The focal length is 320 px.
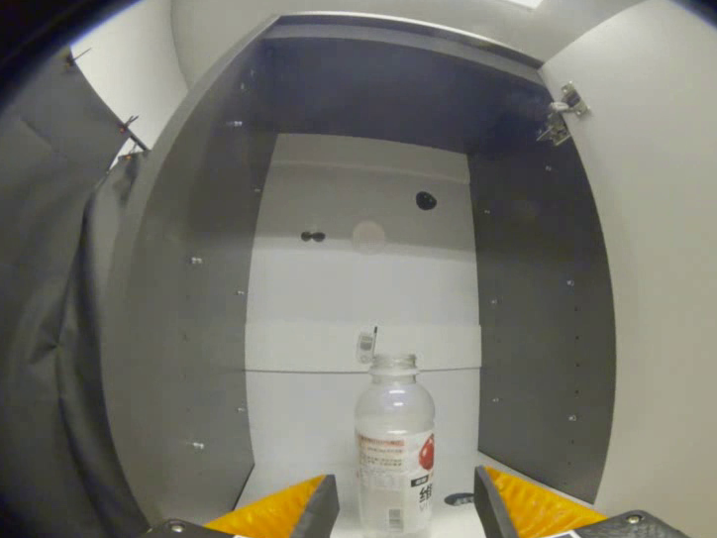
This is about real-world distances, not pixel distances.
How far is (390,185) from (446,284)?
0.217 m

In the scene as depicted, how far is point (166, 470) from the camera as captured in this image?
12.8 cm

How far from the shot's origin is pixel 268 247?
46.8 centimetres

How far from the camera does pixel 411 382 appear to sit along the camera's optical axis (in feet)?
0.753

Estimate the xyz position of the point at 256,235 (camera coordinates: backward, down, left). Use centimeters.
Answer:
(-47.1, -6.2, 15.7)

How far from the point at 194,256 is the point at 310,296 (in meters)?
0.240

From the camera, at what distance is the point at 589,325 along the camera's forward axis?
0.799 feet

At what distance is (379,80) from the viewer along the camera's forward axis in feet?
1.207

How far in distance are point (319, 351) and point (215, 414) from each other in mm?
199

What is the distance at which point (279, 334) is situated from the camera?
1.408 feet

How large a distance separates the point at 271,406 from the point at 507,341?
13.74 inches

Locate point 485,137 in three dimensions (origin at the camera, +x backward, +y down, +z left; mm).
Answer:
(-486, -274, -213)

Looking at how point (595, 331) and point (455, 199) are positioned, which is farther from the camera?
point (455, 199)

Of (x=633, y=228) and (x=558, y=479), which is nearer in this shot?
(x=633, y=228)

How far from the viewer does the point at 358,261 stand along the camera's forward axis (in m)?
0.482

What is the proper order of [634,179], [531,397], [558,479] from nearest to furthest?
1. [634,179]
2. [558,479]
3. [531,397]

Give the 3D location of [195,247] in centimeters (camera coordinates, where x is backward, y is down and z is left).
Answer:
(-23.0, -2.3, 13.1)

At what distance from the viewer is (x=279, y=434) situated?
1.264 feet

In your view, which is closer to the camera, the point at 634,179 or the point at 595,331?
the point at 634,179

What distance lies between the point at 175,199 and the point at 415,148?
19.66 inches

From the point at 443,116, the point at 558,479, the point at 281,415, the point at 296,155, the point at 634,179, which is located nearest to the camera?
the point at 634,179

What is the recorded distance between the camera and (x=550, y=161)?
32.0 centimetres

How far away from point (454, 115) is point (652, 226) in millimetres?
366
